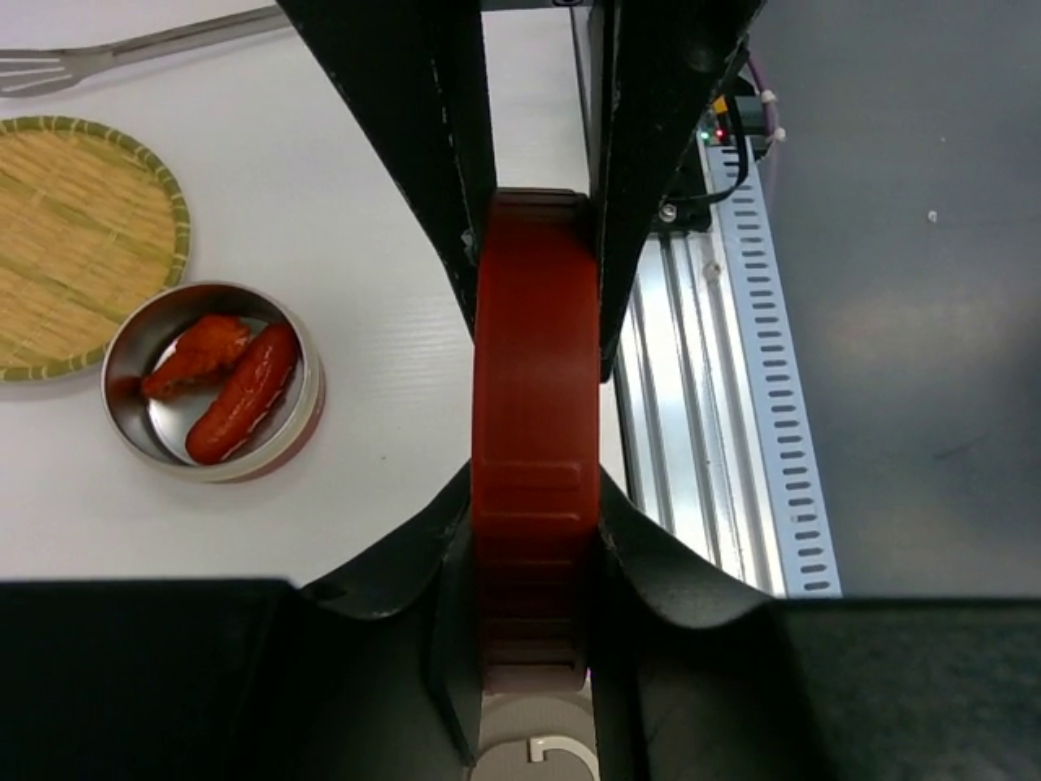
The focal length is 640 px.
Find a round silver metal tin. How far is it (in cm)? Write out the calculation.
Pixel: (119, 362)
Edges: (213, 282), (213, 482)
Apparent span = 482 - 282 = 200 px
True span ≈ 11.5 cm
Distance from the camera = focal length × true span / apparent span = 640 × 11.5 / 200 = 36.8 cm
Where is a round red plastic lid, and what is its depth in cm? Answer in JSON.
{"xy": [534, 350], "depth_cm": 10.4}
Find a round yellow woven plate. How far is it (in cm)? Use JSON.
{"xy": [74, 244], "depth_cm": 40.5}
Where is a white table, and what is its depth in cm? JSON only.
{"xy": [374, 326], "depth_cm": 42.5}
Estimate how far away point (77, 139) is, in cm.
41.2
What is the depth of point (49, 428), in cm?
38.2
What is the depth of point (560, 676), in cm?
11.5
